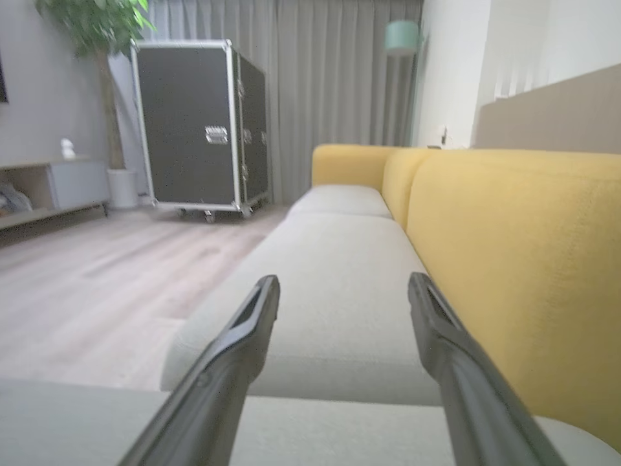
Say the depth of the spot at pixel (x=112, y=65). Roughly is fine.
3.1m
As seen in the photo, which lies farther from the camera: the spot at pixel (x=331, y=26) or the spot at pixel (x=186, y=171)?
the spot at pixel (x=331, y=26)
camera to the spot at pixel (x=242, y=200) longer than camera to the spot at pixel (x=98, y=349)? Answer yes or no.
yes
So how far away from us is the spot at pixel (x=77, y=288) in this picture? Roughly is fine.
1.5m
For this image, determine the depth of the spot at pixel (x=54, y=72). Roughly is fine.
2.7m
